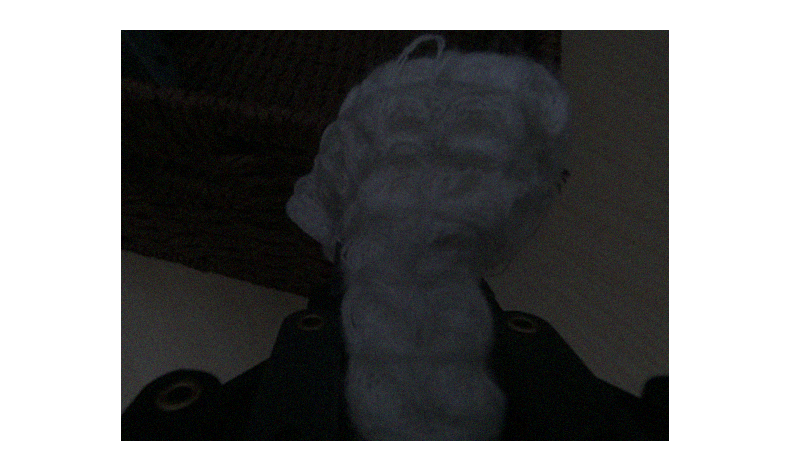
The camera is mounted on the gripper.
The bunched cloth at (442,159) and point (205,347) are 16 centimetres apart.
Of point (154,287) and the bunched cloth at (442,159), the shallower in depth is the bunched cloth at (442,159).
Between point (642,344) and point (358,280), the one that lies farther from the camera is point (642,344).
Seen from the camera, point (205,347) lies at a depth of 17 centimetres.
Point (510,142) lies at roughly 7 centimetres from the camera.
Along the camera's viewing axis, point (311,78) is 28 centimetres out.
